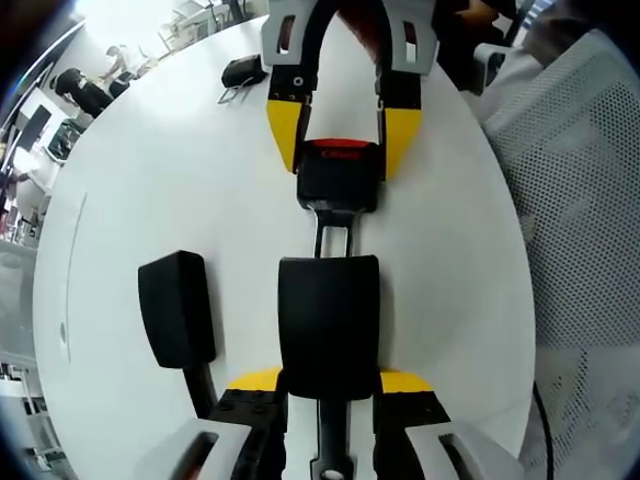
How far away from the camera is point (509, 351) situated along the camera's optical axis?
0.335 feet

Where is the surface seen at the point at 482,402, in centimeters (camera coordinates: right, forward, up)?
(10.6, 9.5, -10.4)

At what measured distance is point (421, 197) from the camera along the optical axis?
0.142 m

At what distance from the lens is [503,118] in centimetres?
13.8

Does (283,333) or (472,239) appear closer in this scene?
(283,333)

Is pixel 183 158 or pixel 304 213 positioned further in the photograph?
pixel 183 158

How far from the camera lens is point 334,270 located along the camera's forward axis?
0.352 feet

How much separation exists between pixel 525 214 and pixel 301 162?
0.593 ft

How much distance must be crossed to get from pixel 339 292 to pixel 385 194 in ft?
0.250

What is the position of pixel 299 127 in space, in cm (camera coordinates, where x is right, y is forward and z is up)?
(-1.2, 12.6, 6.7)

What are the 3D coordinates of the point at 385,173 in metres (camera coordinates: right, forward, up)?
(0.041, 0.139, 0.042)

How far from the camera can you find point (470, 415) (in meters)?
0.094

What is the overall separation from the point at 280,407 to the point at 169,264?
4.17 inches

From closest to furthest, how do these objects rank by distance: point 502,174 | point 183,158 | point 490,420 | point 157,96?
point 490,420
point 502,174
point 183,158
point 157,96

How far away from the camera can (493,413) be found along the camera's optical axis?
9.0 centimetres

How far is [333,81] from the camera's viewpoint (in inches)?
7.48

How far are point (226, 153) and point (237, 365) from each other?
16.7 centimetres

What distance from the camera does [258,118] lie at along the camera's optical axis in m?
0.188

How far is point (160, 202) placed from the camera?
0.596 ft

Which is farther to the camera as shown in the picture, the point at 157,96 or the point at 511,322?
the point at 157,96

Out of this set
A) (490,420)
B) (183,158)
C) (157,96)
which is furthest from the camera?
(157,96)

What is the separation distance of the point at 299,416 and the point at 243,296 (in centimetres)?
8.6

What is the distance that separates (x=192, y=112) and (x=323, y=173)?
0.212 m
